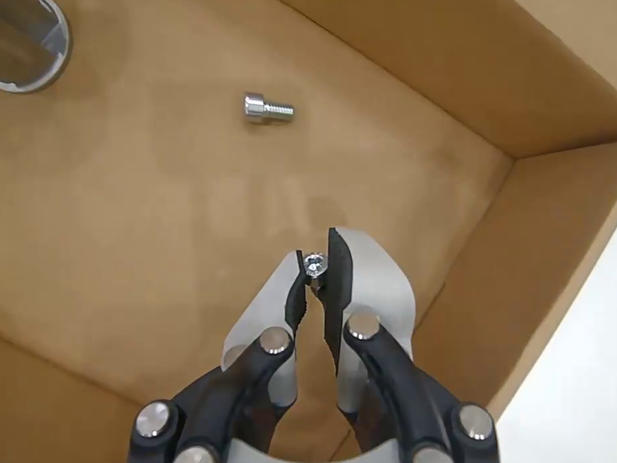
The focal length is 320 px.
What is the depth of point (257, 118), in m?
0.143
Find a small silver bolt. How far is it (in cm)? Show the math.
Location: (261, 111)
Endpoints: (243, 105), (292, 117)
Apparent size = sqrt((292 - 243)^2 + (117 - 105)^2) = 50 px
Physical size ≈ 2.2 cm
Distance = focal length * physical size / apparent size = 320 * 2.2 / 50 = 14.1 cm
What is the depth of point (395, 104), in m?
0.150
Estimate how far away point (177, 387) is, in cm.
15.8
